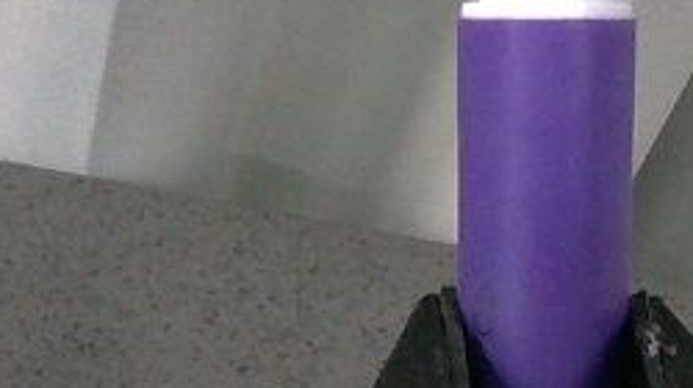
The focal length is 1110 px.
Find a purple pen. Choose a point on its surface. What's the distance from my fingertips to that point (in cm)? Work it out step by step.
Where the fingertips would meet: at (529, 340), depth ~ 10.2 cm
Purple pen: at (547, 42), depth ~ 8.6 cm
Ahead = object depth - fingertip depth = 8.6 - 10.2 = -1.6 cm
Right of the fingertips ~ 0.0 cm
Down from the fingertips ~ -2.6 cm
Straight-line distance = sqrt(ahead**2 + right**2 + down**2) = sqrt((-1.6)**2 + 0.0**2 + (-2.6)**2) = 3.1 cm
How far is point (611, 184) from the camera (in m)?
0.088
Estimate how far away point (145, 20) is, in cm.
34.4
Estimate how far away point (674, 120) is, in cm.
43.2
